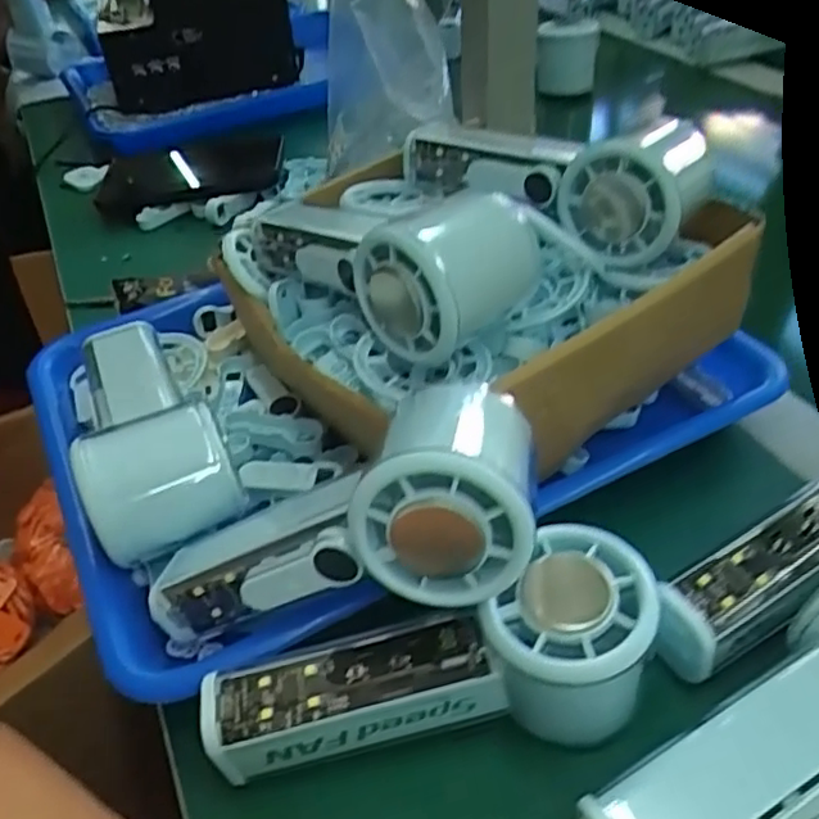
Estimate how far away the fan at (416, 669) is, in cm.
26.1
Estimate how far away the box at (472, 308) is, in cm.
36.8
